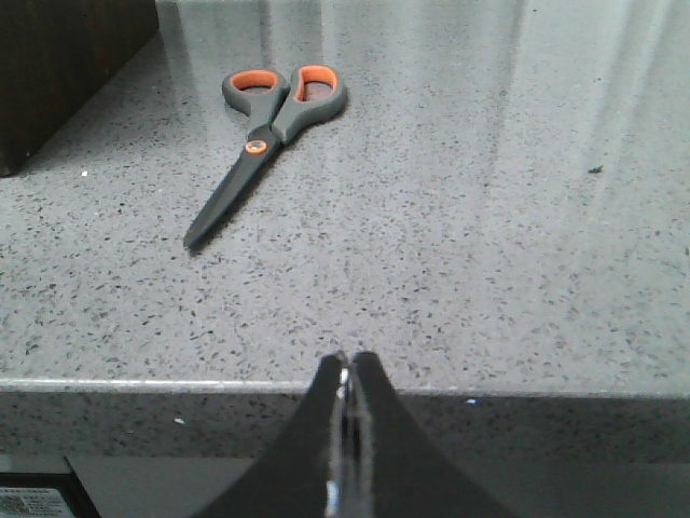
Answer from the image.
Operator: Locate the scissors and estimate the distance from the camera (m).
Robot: (267, 139), 0.28m
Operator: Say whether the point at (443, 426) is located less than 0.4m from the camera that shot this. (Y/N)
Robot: Y
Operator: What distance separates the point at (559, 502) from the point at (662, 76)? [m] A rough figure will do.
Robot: Approximately 0.32m
